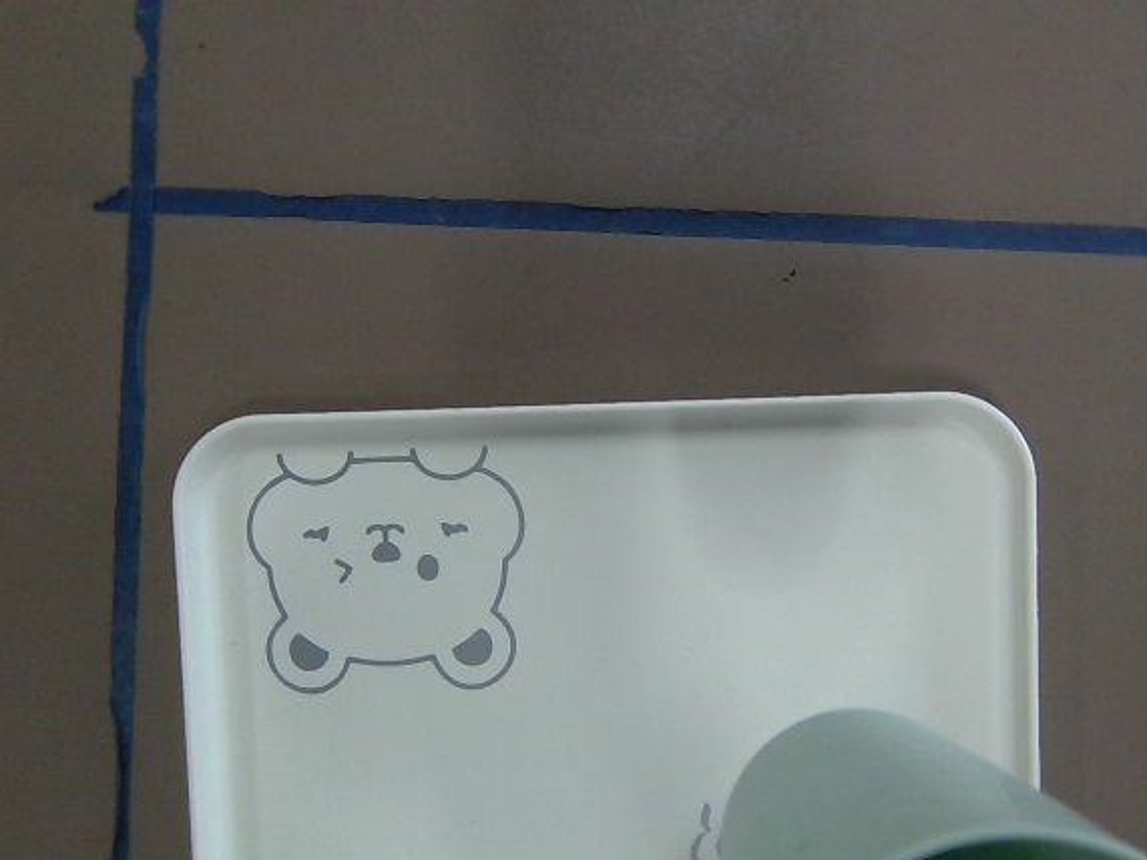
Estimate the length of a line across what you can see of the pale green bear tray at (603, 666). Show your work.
Physical span ≈ 31.8 cm
Edge pixels: (183, 699), (1036, 670)
Apparent span = √((1036 − 183)² + (699 − 670)²) = 853 px
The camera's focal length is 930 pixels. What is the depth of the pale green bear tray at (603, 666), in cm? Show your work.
Depth = focal length × physical span ÷ apparent span = 930 × 31.8 ÷ 853 = 34.7 cm
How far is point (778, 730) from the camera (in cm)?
34.8
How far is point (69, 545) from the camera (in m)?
0.35
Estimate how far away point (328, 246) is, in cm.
34.4
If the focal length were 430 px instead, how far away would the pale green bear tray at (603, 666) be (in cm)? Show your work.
Depth = focal length × physical span ÷ apparent span = 430 × 31.8 ÷ 853 = 16.0 cm
